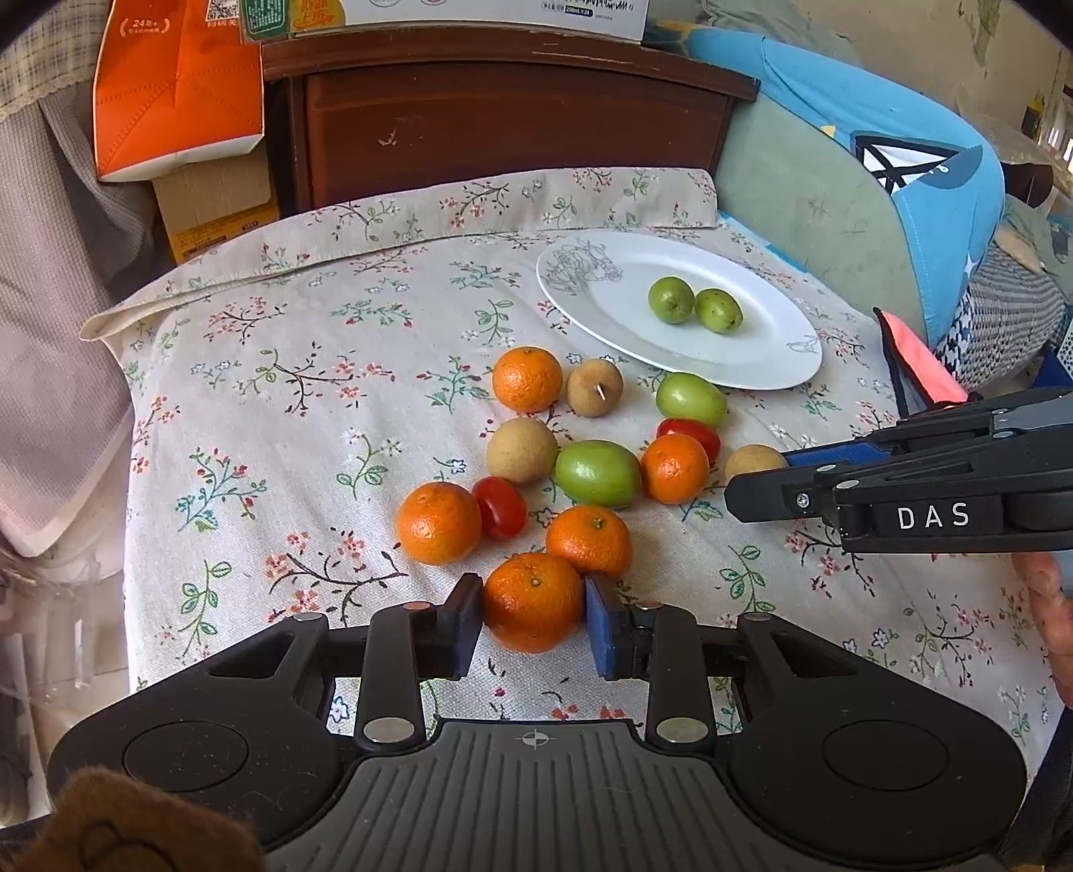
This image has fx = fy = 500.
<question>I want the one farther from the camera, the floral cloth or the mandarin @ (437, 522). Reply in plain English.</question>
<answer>Checking the floral cloth against the mandarin @ (437, 522), the farther from the camera turns out to be the floral cloth.</answer>
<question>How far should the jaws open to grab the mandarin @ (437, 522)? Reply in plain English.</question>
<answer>To grasp the mandarin @ (437, 522), the gripper must open about 31 millimeters.</answer>
